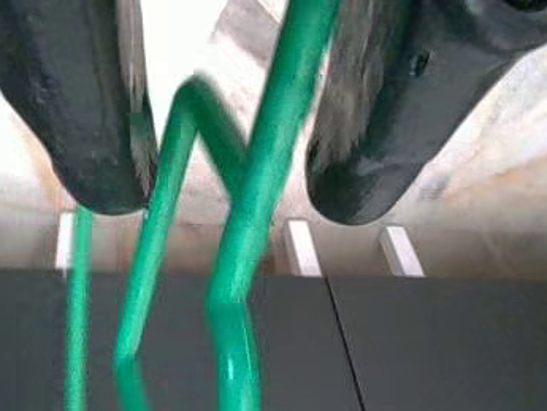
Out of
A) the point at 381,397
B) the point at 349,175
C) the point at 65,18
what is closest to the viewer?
the point at 65,18

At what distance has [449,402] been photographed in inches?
33.20

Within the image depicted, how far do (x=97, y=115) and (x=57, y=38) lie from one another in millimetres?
11

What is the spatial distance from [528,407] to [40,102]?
927 millimetres

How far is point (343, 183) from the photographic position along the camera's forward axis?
0.292 feet

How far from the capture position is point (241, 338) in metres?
0.086

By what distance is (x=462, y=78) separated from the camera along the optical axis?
6.7cm

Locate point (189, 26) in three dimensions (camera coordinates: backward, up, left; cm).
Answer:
(-90.2, 24.9, 11.9)

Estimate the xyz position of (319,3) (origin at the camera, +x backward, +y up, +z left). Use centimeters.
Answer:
(-7.1, 2.1, -0.5)

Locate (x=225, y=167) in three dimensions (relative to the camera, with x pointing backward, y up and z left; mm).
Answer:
(-88, 5, 7)

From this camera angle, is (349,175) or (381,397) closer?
(349,175)

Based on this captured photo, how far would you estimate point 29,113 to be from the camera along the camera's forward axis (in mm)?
70

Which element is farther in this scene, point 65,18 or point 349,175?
point 349,175

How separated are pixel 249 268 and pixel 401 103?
0.028 m

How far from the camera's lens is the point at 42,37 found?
0.060 m

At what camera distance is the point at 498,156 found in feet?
3.847

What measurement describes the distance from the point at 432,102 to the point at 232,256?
0.030 metres

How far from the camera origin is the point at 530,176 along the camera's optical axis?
1.225 m

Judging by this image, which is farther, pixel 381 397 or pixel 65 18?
pixel 381 397

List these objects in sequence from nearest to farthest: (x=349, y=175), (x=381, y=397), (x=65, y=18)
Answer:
1. (x=65, y=18)
2. (x=349, y=175)
3. (x=381, y=397)

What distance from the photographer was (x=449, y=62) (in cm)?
6.6
